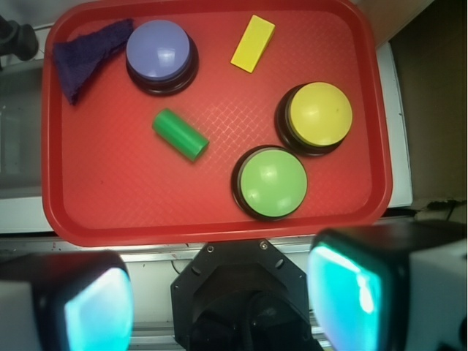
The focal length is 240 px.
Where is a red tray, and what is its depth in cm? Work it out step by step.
Location: (119, 188)
Endpoints: (42, 125), (383, 112)
Apparent span = sqrt((383 - 42)**2 + (125 - 112)**2) = 341 px
Real span ~ 41.1 cm
Depth = focal length * real span / apparent span = 240 * 41.1 / 341 = 28.9 cm
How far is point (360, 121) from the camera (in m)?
0.29
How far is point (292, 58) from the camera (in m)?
0.30
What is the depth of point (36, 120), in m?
0.29
